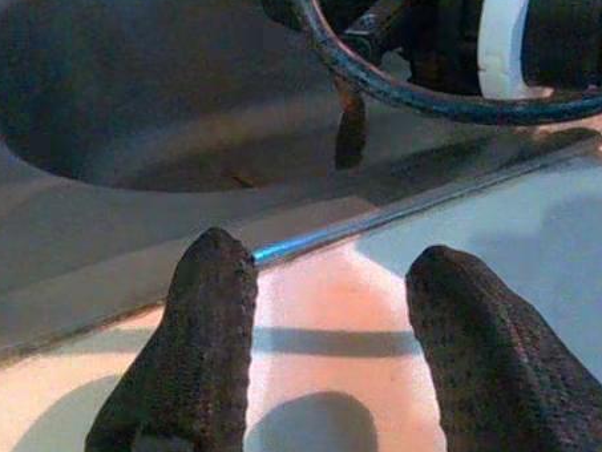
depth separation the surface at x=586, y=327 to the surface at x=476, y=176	39 mm
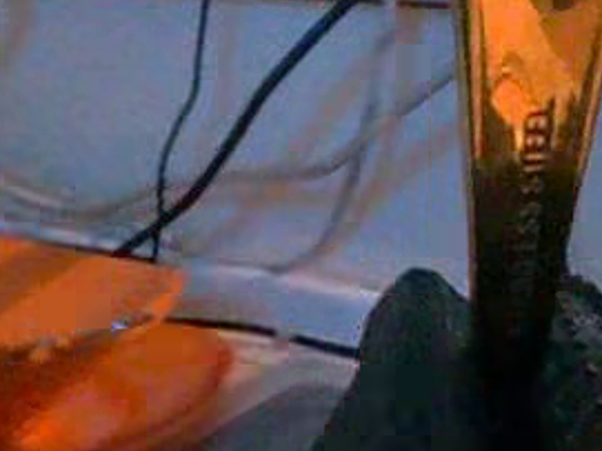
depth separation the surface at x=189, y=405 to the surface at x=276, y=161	97 mm
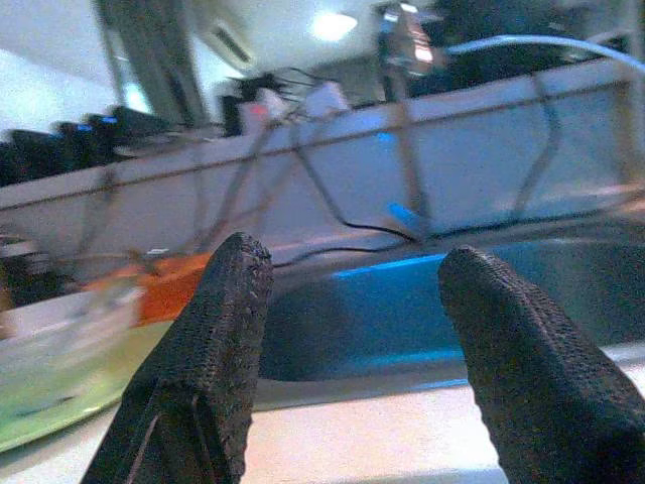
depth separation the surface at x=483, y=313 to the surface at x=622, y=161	532 mm
